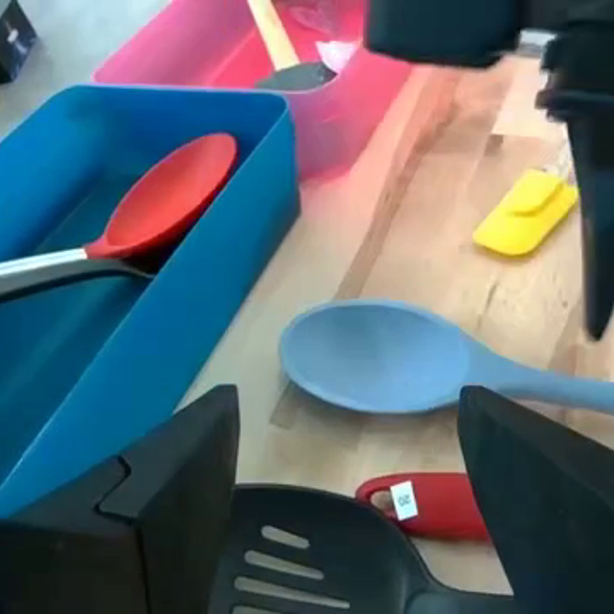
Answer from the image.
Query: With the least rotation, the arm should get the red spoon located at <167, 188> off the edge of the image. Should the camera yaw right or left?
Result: right
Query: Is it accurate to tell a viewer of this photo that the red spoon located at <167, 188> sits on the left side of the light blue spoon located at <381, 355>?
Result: yes
